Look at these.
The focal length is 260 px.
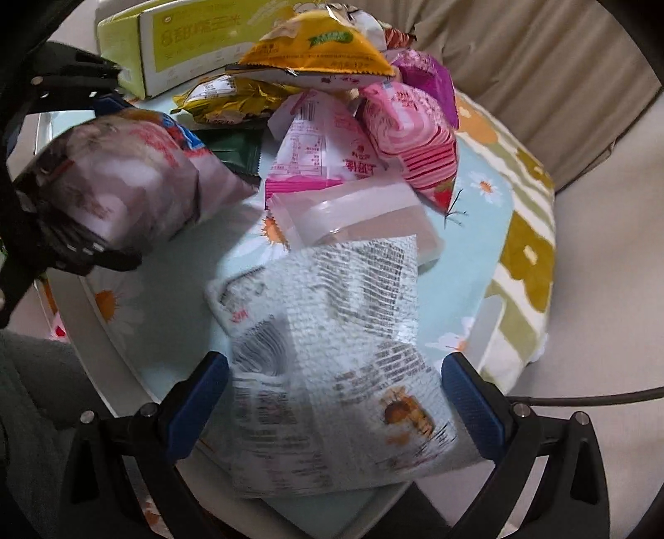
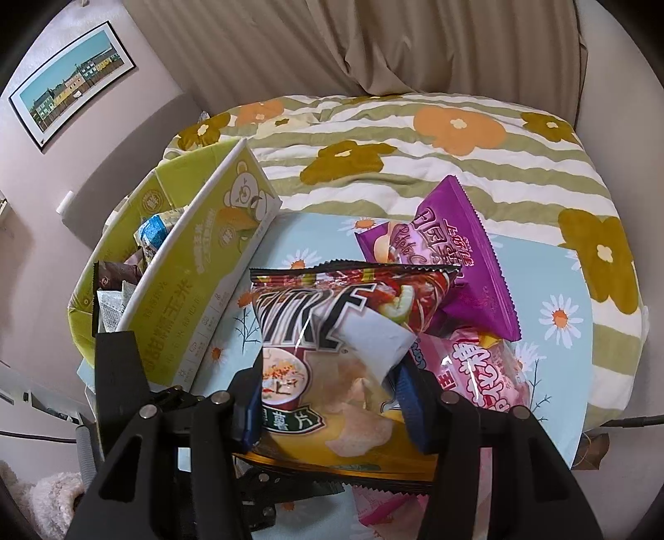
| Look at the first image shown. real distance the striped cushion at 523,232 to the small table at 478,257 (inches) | 18.6 |
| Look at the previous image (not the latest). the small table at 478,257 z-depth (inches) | 7.3 |
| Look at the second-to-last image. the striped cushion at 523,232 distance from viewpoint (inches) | 19.2 |
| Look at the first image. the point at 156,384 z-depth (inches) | 4.1 |
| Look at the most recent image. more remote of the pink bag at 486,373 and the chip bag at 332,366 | pink bag |
